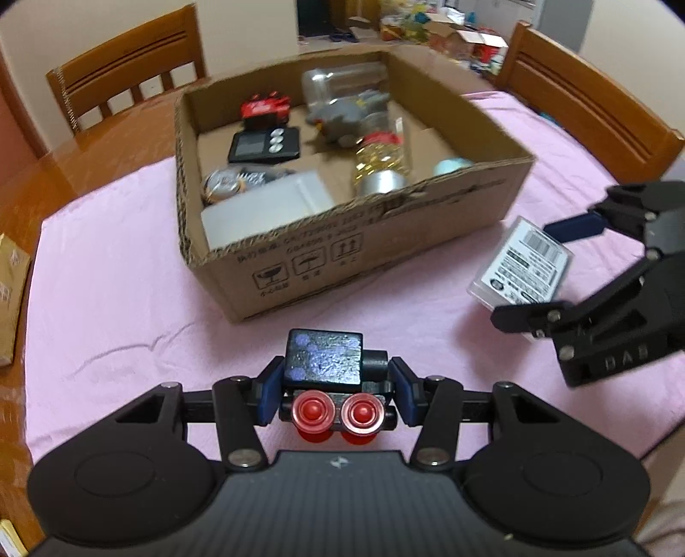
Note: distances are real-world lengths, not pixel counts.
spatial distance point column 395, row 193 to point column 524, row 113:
379 mm
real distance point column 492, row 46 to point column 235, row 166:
3486 mm
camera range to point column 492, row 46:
2248 mm
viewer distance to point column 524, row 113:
367 mm
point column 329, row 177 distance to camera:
259 mm
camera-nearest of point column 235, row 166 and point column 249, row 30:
point column 235, row 166
